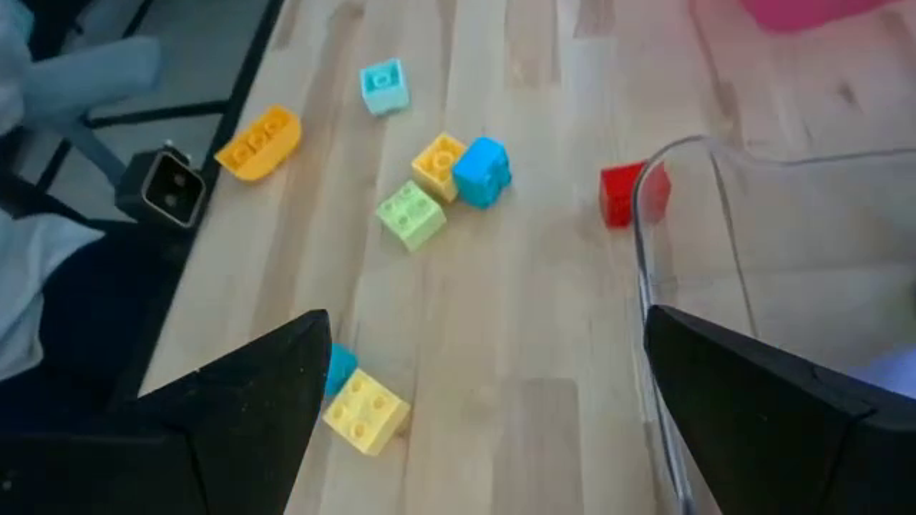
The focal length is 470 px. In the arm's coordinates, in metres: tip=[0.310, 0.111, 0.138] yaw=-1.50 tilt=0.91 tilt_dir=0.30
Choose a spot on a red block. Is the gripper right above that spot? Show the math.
Red block: at (619, 178)
Spot straight below the gripper: (559, 434)
Gap right in the picture ~ 0.048 m
Gap up in the picture ~ 0.128 m
Picture right, in the arm's axes = (cos(yaw), sin(yaw)) = (cos(-1.50), sin(-1.50)) = (0.071, -0.997)
Picture up, in the arm's axes = (-sin(yaw), cos(yaw)) = (0.997, 0.071)
Move = gap right * picture right + gap up * picture up = 0.048 * (0.071, -0.997) + 0.128 * (0.997, 0.071) = (0.131, -0.039) m
New position = tip + move = (0.310, 0.111) + (0.131, -0.039) = (0.441, 0.072) m
Distance to move = sqrt(0.131**2 + (-0.039)**2) = 0.137 m
Lined up (within 0.02 m)? 0.137 >= 0.02, so no
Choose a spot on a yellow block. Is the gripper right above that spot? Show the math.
Yellow block: at (367, 412)
Spot straight below the gripper: (559, 434)
Gap right in the picture ~ -0.094 m
Gap up in the picture ~ 0.011 m
Picture right, in the arm's axes = (cos(yaw), sin(yaw)) = (cos(-1.50), sin(-1.50)) = (0.071, -0.997)
Picture up, in the arm's axes = (-sin(yaw), cos(yaw)) = (0.997, 0.071)
Move = gap right * picture right + gap up * picture up = -0.094 * (0.071, -0.997) + 0.011 * (0.997, 0.071) = (0.004, 0.094) m
New position = tip + move = (0.310, 0.111) + (0.004, 0.094) = (0.314, 0.205) m
Distance to move = sqrt(0.004**2 + 0.094**2) = 0.094 m
Lined up (within 0.02 m)? 0.094 >= 0.02, so no
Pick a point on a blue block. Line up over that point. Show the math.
Blue block: at (481, 173)
Spot straight below the gripper: (559, 434)
Gap right in the picture ~ -0.029 m
Gap up in the picture ~ 0.145 m
Picture right, in the arm's axes = (cos(yaw), sin(yaw)) = (cos(-1.50), sin(-1.50)) = (0.071, -0.997)
Picture up, in the arm's axes = (-sin(yaw), cos(yaw)) = (0.997, 0.071)
Move = gap right * picture right + gap up * picture up = -0.029 * (0.071, -0.997) + 0.145 * (0.997, 0.071) = (0.143, 0.039) m
New position = tip + move = (0.310, 0.111) + (0.143, 0.039) = (0.453, 0.150) m
Distance to move = sqrt(0.143**2 + 0.039**2) = 0.148 m
Already lined up (within 0.02 m)? 0.148 >= 0.02, so no
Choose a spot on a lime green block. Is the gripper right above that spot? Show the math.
Lime green block: at (411, 215)
Spot straight below the gripper: (559, 434)
Gap right in the picture ~ -0.076 m
Gap up in the picture ~ 0.129 m
Picture right, in the arm's axes = (cos(yaw), sin(yaw)) = (cos(-1.50), sin(-1.50)) = (0.071, -0.997)
Picture up, in the arm's axes = (-sin(yaw), cos(yaw)) = (0.997, 0.071)
Move = gap right * picture right + gap up * picture up = -0.076 * (0.071, -0.997) + 0.129 * (0.997, 0.071) = (0.123, 0.085) m
New position = tip + move = (0.310, 0.111) + (0.123, 0.085) = (0.433, 0.196) m
Distance to move = sqrt(0.123**2 + 0.085**2) = 0.150 m
Lined up (within 0.02 m)? 0.150 >= 0.02, so no
